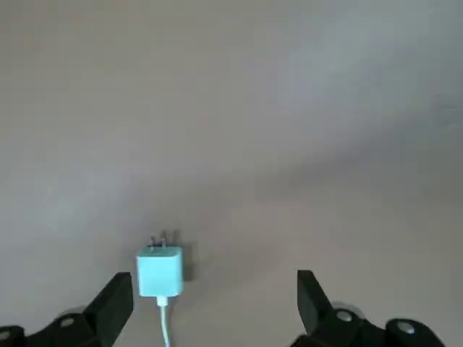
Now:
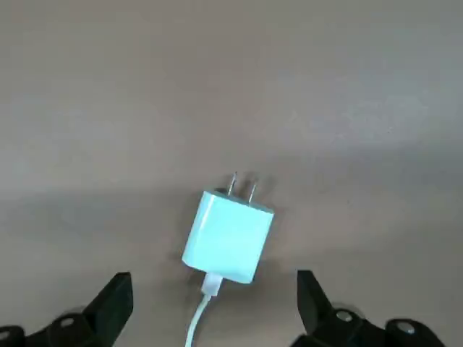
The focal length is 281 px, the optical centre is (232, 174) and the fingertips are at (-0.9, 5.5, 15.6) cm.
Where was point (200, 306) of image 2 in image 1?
[162, 317]
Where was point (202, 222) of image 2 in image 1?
[141, 272]
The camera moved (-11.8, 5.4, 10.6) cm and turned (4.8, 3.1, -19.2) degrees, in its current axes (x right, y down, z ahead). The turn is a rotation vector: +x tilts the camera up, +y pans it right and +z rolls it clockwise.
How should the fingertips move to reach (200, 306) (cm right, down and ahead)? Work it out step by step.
Match in image 1: (162, 317)
Lens distortion: small
With the camera's turn undone = (162, 317) rotated by (-4.8, -3.1, 19.2) degrees = (92, 315)
Disparity in x = 92 − 200 = -108 px
Pixels from centre = 92 − 232 = -140 px
Depth = (focal length × move right − pixels from centre × move ahead) / disparity = (281 × (-11.8) − (-140) × 10.6) / (-108) = (-3315.8 − (-1484)) / (-108) = -1831.8 / (-108) = 17.0 cm
Right of the camera = (x − centre x) × depth / focal length = (200 − 232) × 17.0 / 281 = -1.9 cm
Down from the camera = (y − centre y) × depth / focal length = (306 − 174) × 17.0 / 281 = 8.0 cm
From the fingertips = (right, down, depth) − fingertips = (-1.9, 8.0, 17.0) − (-0.9, 5.5, 15.6) = (-1.0, 2.5, 1.4) cm
If I closed now, would that point be between the fingertips? no
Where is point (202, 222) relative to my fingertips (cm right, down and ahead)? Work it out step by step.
Match in image 1: (141, 272)
Lens distortion: small
With the camera's turn undone = (141, 272) rotated by (-4.8, -3.1, 19.2) degrees = (88, 261)
Disparity in x = 88 − 202 = -114 px
Pixels from centre = 88 − 232 = -144 px
Depth = (focal length × move right − pixels from centre × move ahead) / disparity = (281 × (-11.8) − (-144) × 10.6) / (-114) = (-3315.8 − (-1526.4)) / (-114) = -1789.4 / (-114) = 15.7 cm
Right of the camera = (x − centre x) × depth / focal length = (202 − 232) × 15.7 / 281 = -1.7 cm
Down from the camera = (y − centre y) × depth / focal length = (222 − 174) × 15.7 / 281 = 2.7 cm
From the fingertips = (right, down, depth) − fingertips = (-1.7, 2.7, 15.7) − (-0.9, 5.5, 15.6) = (-0.8, -2.8, 0.1) cm
If I closed now, would that point be between the fingertips? no
